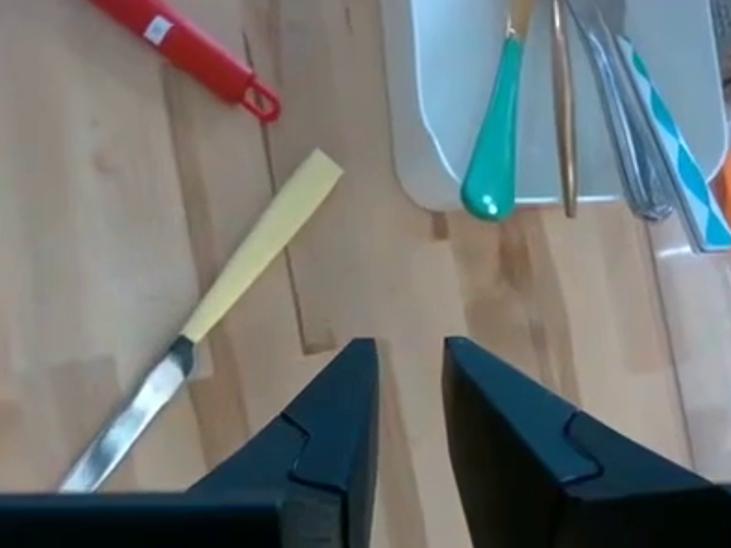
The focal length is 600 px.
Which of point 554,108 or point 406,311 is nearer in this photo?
point 554,108

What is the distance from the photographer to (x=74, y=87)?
0.281m

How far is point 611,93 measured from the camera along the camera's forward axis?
27.1 centimetres

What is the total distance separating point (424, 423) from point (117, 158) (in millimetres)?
199

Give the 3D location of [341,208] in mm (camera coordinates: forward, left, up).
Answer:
(307, 12, 33)

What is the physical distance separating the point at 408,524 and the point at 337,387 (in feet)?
0.815

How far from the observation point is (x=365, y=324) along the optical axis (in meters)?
0.306

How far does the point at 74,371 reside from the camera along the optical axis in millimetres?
274

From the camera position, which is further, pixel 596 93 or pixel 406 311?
pixel 406 311

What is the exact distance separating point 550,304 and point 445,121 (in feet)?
0.376

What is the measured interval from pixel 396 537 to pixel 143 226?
0.197 m

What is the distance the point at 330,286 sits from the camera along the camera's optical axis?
0.303 metres

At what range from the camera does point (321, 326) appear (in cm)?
30.1

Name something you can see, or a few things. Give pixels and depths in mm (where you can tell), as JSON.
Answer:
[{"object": "white square dish", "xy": [411, 141]}, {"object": "cream-handled table knife", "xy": [204, 315], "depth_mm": 283}]

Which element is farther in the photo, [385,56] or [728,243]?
[385,56]

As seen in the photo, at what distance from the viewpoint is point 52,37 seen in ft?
0.918

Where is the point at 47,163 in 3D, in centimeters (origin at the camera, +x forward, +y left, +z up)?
(27.6, 14.7, 5.1)

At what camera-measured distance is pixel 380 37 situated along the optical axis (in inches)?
12.50
